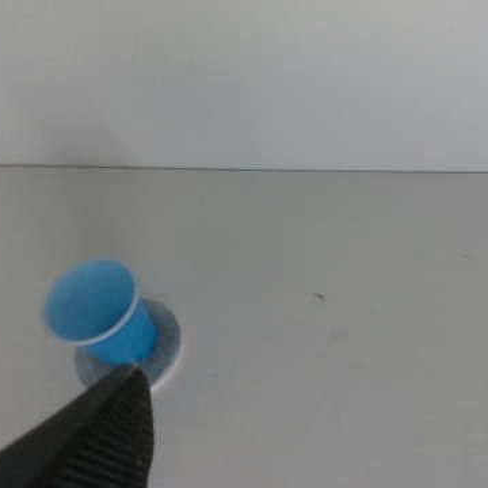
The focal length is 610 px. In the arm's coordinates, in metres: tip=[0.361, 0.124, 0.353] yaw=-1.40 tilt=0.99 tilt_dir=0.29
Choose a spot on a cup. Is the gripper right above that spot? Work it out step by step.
Cup: at (103, 312)
Spot straight below the gripper: below the picture
Error right in the picture ≈ -0.211 m
Error up in the picture ≈ 0.189 m
Picture right, in the arm's axes = (cos(yaw), sin(yaw)) = (cos(-1.40), sin(-1.40)) = (0.170, -0.985)
Picture up, in the arm's axes = (-sin(yaw), cos(yaw)) = (0.985, 0.170)
Move = error right × picture right + error up × picture up = -0.211 × (0.170, -0.985) + 0.189 × (0.985, 0.170) = (0.150, 0.240) m
Goal = tip + move = (0.361, 0.124) + (0.150, 0.240) = (0.511, 0.364) m
Length of the move = √(0.150² + 0.240²) = 0.283 m
Lined up (within 0.02 m)? 0.283 ≥ 0.02, so no
